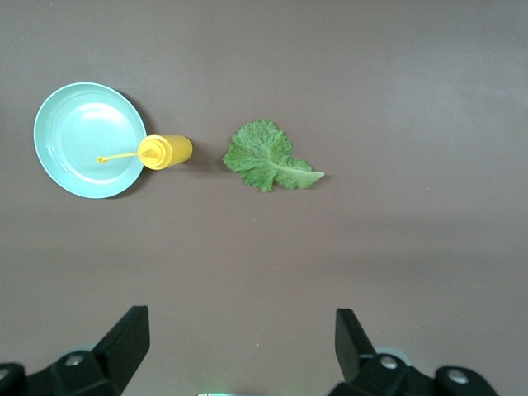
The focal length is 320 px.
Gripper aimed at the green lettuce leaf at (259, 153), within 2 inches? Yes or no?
No

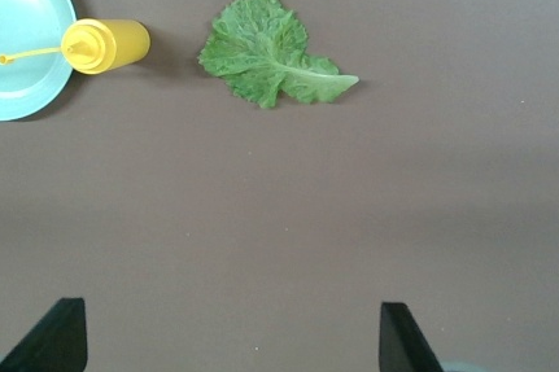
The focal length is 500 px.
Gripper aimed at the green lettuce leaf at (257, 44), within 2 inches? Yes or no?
No

